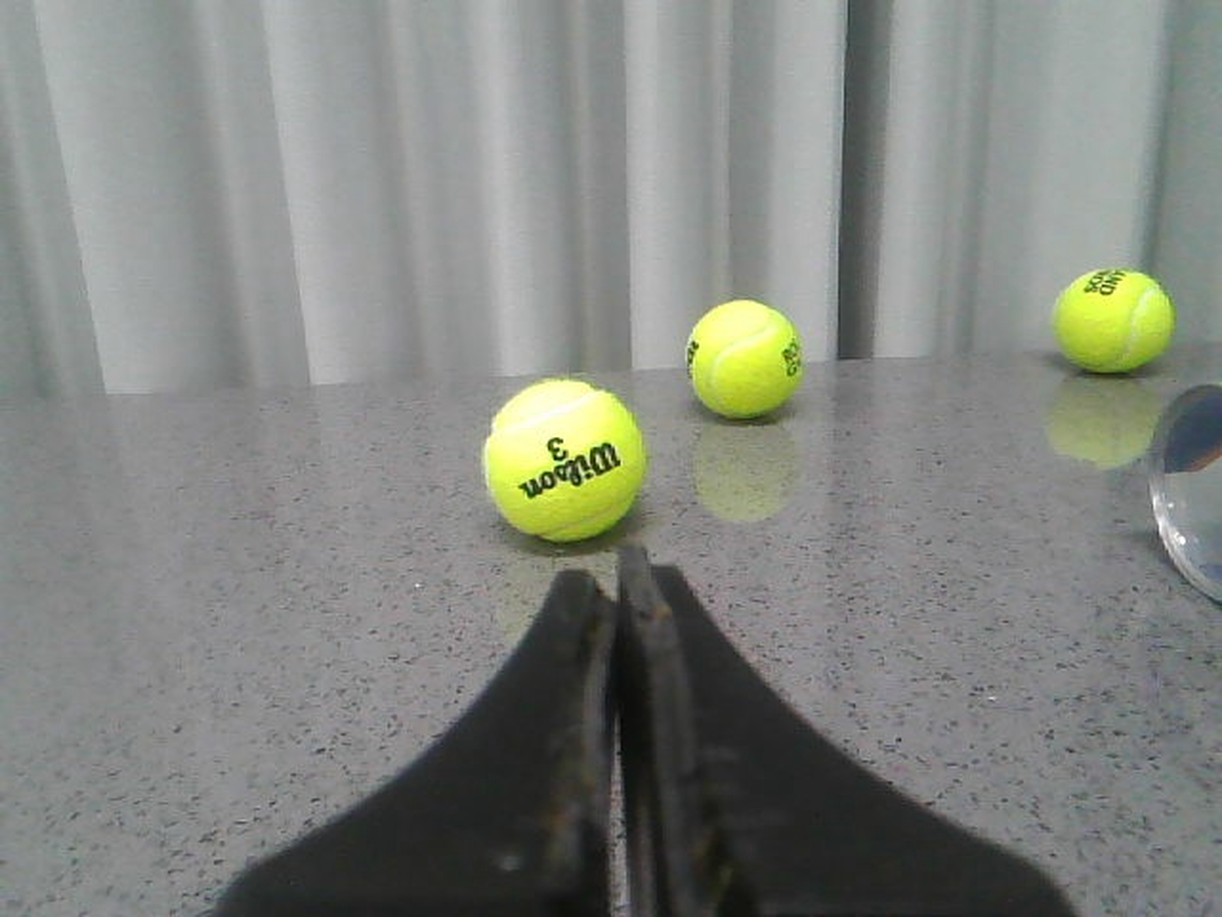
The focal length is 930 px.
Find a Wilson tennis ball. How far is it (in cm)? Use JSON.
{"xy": [1114, 319], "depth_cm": 57.2}
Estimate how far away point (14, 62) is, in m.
0.604
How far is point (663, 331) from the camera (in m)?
0.662
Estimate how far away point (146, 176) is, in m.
0.624
